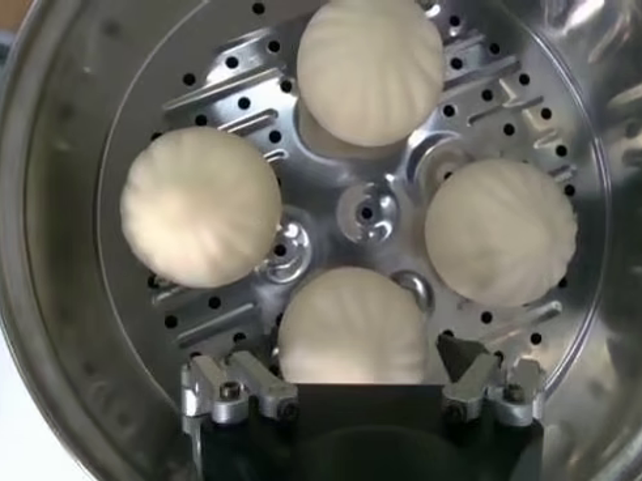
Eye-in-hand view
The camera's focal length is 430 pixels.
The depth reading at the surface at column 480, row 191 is 209 millimeters.
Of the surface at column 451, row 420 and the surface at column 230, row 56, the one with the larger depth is the surface at column 230, row 56.
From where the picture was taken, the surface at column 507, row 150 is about 246 millimeters away.
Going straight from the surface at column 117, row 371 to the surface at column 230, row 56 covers 170 millimeters.
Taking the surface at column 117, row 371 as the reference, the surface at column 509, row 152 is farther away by 45 millimeters.
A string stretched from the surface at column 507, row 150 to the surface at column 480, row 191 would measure 55 millimeters.
